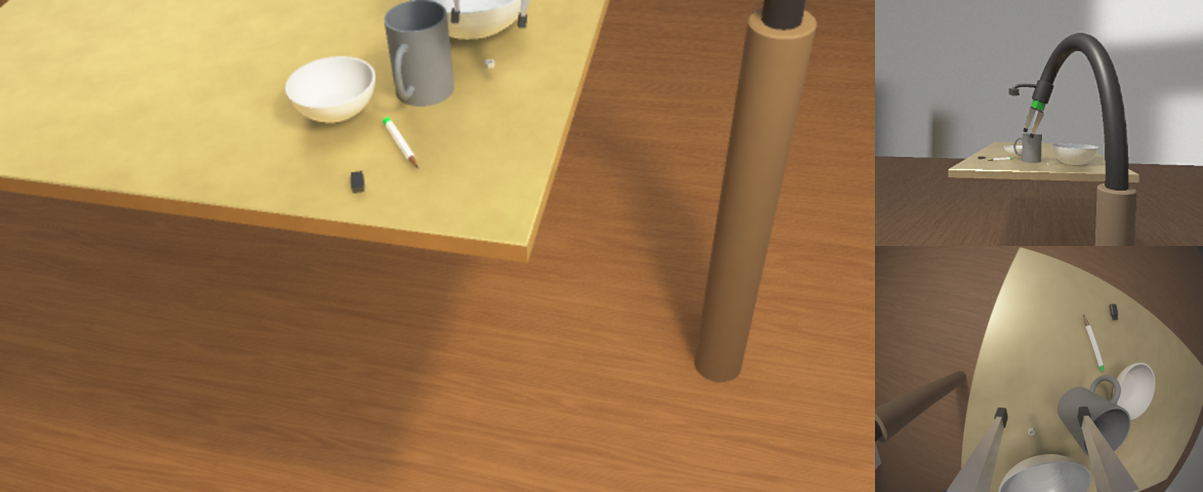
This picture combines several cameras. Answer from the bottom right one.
Depth to the mug @ (1106, 423), please. No need to be exact. Tell me briefly.
=> 0.24 m.
How far would I have to move to get from the mug @ (1106, 423) to the spot at pixel (928, 352) in a straight line? No need to be exact. Tell me briefly.
=> Best guess: 1.13 m.
What's the z-distance of the pencil @ (1094, 344) from the camera? No need to be exact. Tell me briefly.
=> About 0.27 m from the camera.
i need the depth for the nut @ (1031, 433)
No need to be exact. Tell me briefly.
=> Around 0.27 m.
